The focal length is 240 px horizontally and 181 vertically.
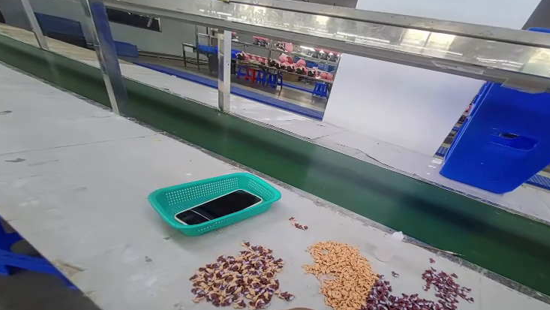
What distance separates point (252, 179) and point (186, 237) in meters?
0.21

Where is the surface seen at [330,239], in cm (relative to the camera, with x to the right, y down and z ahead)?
(10.8, 22.4, 44.6)

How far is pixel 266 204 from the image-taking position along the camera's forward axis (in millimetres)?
521

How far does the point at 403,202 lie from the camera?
0.62 meters

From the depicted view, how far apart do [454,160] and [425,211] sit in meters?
0.40

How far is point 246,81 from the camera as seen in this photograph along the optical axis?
6.10m

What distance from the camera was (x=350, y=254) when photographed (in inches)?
15.63

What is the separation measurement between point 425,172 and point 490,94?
406mm

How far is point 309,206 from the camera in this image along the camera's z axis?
1.806ft

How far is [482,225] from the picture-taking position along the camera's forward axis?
53.7 cm

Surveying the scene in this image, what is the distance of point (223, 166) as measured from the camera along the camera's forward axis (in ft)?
2.35

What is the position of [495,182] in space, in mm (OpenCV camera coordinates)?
(851, 135, 759)

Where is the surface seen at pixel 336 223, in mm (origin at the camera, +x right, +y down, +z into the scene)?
(135, 200, 496)

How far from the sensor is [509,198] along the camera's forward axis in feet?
2.40

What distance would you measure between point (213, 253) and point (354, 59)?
1.35 m

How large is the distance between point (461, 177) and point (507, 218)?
0.889ft

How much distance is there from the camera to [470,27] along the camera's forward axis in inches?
12.43

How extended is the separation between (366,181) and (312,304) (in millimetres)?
495
